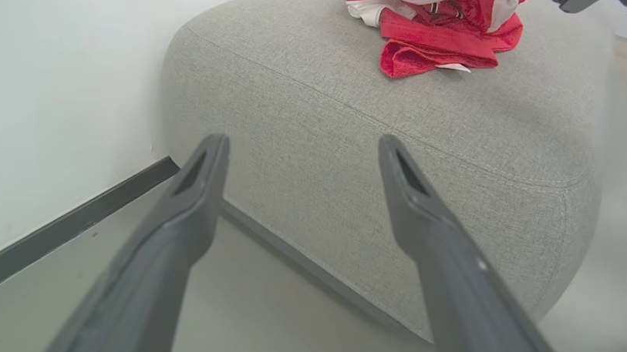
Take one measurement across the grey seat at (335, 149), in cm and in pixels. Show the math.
Actual size ≈ 54.6 cm
Opposite edges: (162, 133), (602, 175)
Size in the image = √((602 - 162)² + (175 - 133)²) = 442 px
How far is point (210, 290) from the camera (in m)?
0.549
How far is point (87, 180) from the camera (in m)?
0.574
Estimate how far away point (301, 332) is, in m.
0.516
